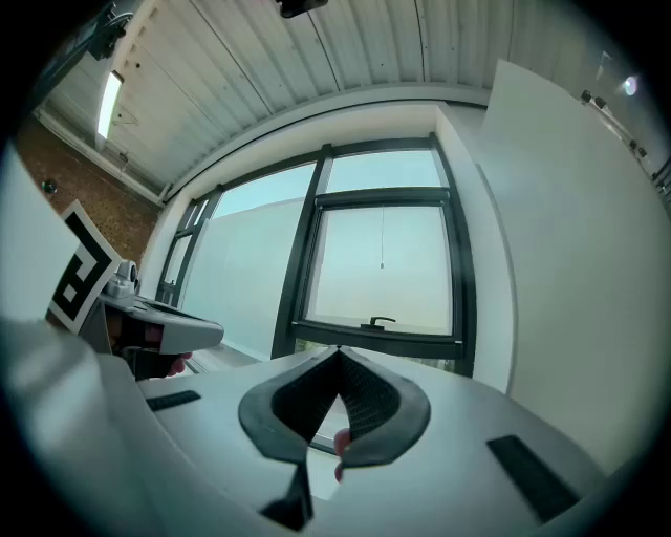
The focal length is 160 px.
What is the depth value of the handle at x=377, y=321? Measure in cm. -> Approximately 75.5 cm.
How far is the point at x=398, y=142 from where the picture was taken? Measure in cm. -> The depth is 108.7 cm.
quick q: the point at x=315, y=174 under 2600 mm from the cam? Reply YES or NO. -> YES
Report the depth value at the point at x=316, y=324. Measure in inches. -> 30.9 in.
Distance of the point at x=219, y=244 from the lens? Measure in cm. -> Roughly 137.3 cm.
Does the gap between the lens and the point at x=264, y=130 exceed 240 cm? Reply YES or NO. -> NO
